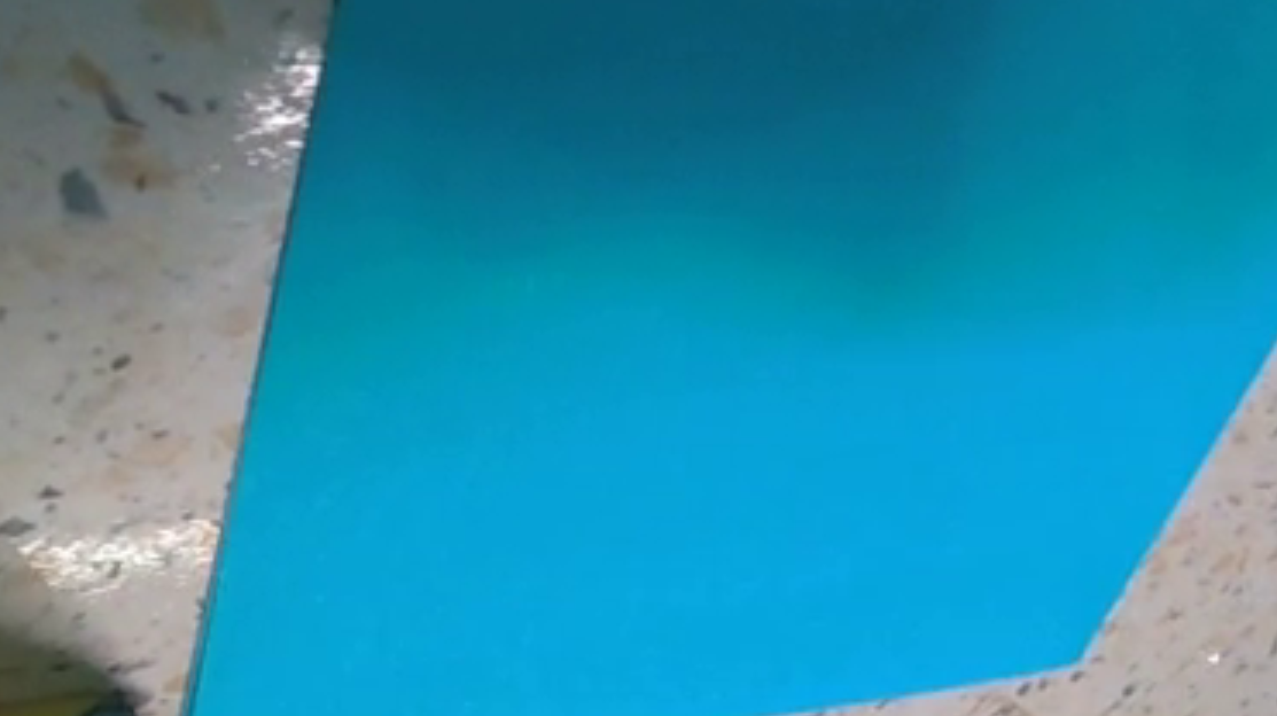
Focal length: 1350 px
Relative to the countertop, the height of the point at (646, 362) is 0 mm.
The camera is 64 mm above the countertop.
